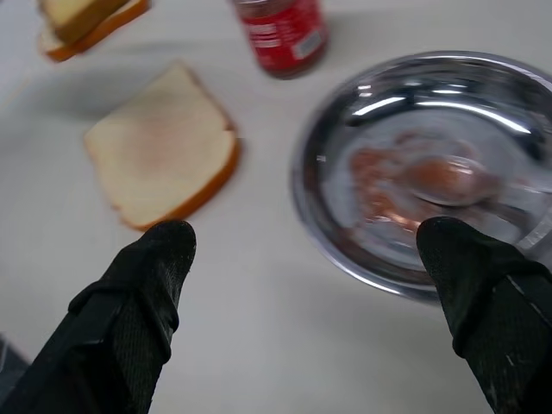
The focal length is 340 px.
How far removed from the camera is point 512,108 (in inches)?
6.77

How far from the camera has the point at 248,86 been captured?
0.260 metres

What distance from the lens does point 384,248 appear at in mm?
170

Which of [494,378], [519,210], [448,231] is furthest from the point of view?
[519,210]

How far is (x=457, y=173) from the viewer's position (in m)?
0.178

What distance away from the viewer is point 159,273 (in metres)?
0.076

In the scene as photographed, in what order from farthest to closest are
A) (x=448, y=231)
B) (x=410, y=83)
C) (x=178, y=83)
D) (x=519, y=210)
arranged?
(x=178, y=83), (x=410, y=83), (x=519, y=210), (x=448, y=231)

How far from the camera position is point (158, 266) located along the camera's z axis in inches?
2.96

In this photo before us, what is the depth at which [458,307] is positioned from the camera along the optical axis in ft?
0.258

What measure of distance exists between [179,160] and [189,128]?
27mm

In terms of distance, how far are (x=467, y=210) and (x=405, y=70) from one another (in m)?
0.092

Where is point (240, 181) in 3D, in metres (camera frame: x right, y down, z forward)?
(-0.022, -0.018, 0.225)

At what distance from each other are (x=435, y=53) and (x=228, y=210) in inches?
6.04

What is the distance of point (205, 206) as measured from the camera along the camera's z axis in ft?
0.739

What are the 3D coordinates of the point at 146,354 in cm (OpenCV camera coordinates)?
(-2.6, 3.0, 6.8)

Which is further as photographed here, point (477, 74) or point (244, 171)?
point (244, 171)

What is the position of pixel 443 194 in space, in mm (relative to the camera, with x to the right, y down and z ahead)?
(87, -7, 176)

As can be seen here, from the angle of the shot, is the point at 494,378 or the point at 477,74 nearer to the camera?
the point at 494,378

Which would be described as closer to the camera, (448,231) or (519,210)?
(448,231)

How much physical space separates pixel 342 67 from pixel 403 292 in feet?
0.528

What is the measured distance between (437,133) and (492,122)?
0.086 feet

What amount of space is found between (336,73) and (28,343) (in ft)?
0.894

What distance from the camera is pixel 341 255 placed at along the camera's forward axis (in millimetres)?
171
